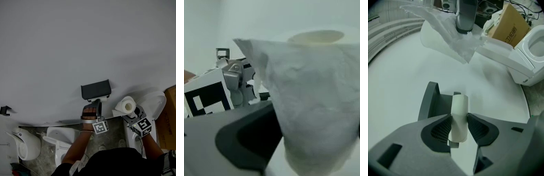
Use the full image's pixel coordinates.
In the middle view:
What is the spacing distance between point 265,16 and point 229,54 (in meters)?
0.805

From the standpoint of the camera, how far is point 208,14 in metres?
1.871

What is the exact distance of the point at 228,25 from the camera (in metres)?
1.228

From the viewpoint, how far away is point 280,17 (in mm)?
439

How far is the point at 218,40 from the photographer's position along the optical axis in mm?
1881

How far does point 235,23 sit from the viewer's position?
0.987 meters

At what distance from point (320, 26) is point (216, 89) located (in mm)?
283

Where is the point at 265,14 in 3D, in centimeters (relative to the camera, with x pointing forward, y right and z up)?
(53.3, -4.9, 33.4)

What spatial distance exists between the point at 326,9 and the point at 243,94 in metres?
0.285

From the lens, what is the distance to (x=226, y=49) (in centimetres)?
129.6

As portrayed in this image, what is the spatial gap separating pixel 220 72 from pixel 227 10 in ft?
4.638

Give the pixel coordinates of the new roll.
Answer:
(321,98)

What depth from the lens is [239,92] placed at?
0.219 metres

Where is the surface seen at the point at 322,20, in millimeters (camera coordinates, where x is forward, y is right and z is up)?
(277, 130, 180)
